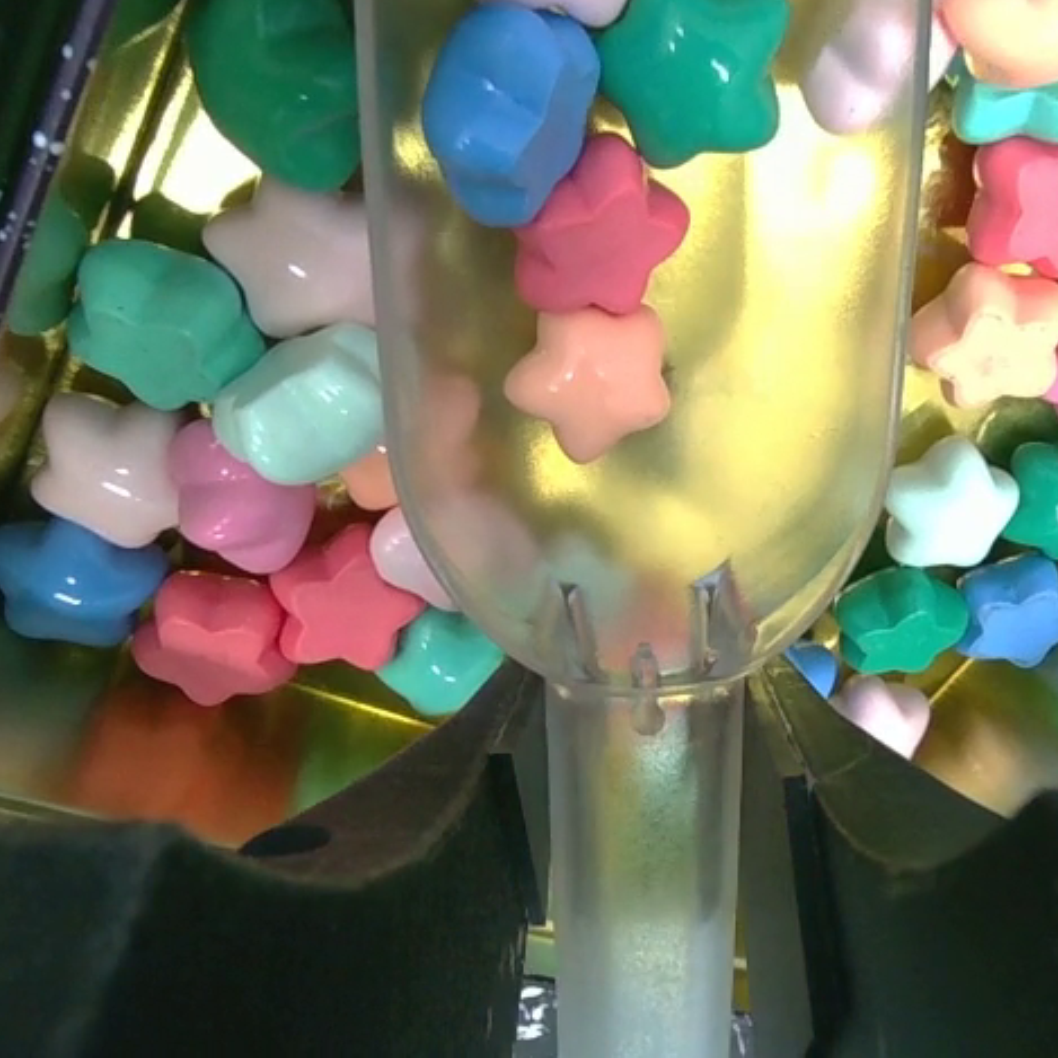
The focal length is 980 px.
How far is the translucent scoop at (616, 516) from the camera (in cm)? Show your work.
True span ~ 5.4 cm
Edges: (409, 516), (874, 516)
Span in pixels = 874 - 409 = 465 px
Depth = focal length * true span / span in pixels = 980 * 5.4 / 465 = 11.4 cm
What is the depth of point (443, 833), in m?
0.074
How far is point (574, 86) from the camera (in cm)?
9.4
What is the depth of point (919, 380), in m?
0.159
